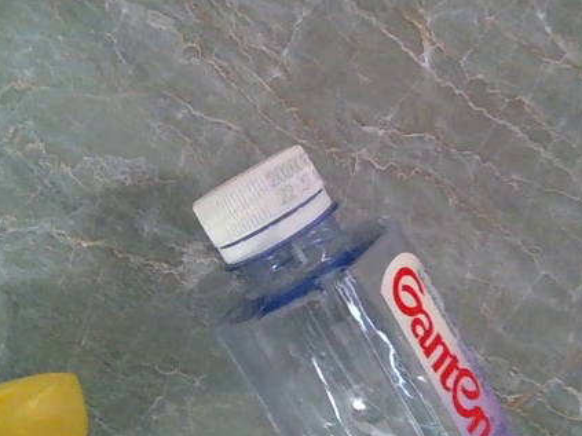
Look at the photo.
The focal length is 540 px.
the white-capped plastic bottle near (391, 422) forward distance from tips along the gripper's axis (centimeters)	1.7
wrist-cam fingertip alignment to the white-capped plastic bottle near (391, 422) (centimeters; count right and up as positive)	+1.0, -2.9
